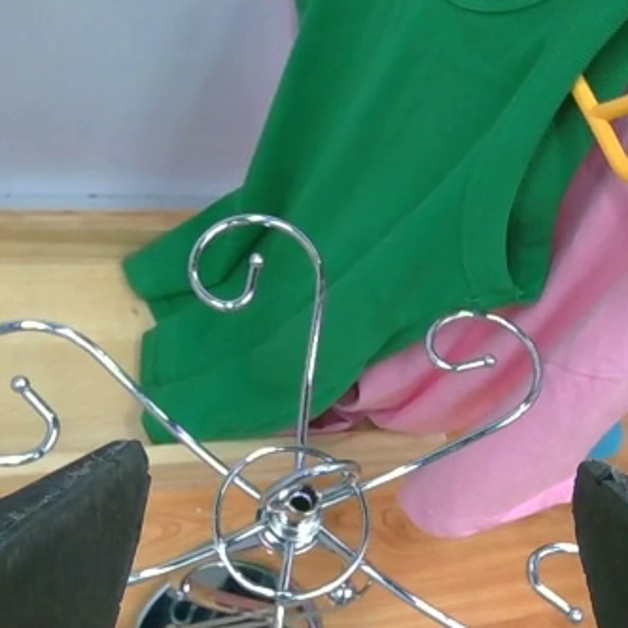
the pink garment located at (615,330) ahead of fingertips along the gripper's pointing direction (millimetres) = 141
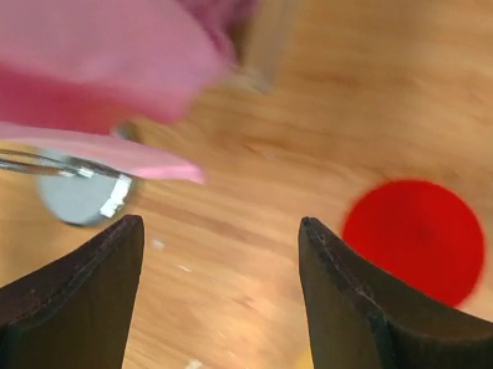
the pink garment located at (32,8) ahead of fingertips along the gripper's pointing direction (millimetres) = 129
